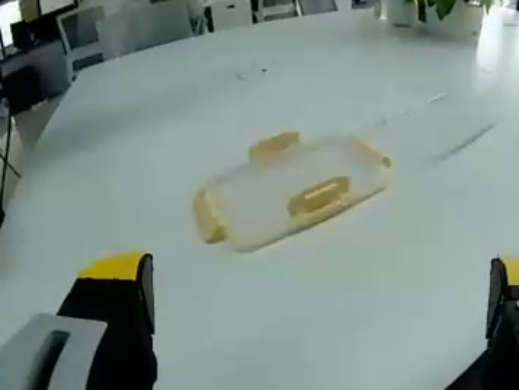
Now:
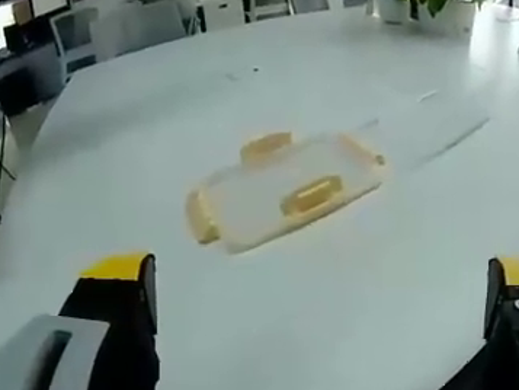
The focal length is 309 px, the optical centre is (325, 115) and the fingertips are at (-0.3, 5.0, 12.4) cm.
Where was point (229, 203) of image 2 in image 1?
[237, 203]
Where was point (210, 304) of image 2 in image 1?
[215, 304]
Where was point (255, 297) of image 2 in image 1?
[261, 297]
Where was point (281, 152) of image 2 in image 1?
[289, 151]
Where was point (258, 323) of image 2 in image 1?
[264, 324]
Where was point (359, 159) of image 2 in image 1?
[368, 160]
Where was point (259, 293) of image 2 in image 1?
[266, 293]
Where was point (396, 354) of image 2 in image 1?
[401, 357]
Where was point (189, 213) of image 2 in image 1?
[196, 212]
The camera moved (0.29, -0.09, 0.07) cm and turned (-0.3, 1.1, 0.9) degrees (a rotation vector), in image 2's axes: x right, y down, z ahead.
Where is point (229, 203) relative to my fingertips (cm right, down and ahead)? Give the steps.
Match in image 1: (237, 203)
Lens distortion: small
With the camera's turn undone = (237, 203) rotated by (0.3, -1.1, -0.9) degrees = (232, 203)
Disparity in x = 232 - 229 = 3 px, too small to triangulate
Depth by eye ~ 28.3 cm
Right of the camera ~ -9.4 cm
Down from the camera ~ 8.6 cm
Offset = (right, down, depth) - fingertips = (-9.4, 8.6, 28.3) - (-0.3, 5.0, 12.4) = (-9.1, 3.6, 15.9) cm
Would closing now pinch that exact spot? no
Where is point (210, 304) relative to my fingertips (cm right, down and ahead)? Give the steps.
Match in image 1: (215, 304)
Lens distortion: too large to triangulate
Depth by eye ~ 18.5 cm
Right of the camera ~ -8.5 cm
Down from the camera ~ 13.9 cm
Offset = (right, down, depth) - fingertips = (-8.5, 13.9, 18.5) - (-0.3, 5.0, 12.4) = (-8.2, 8.9, 6.1) cm
Would closing now pinch that exact spot? no
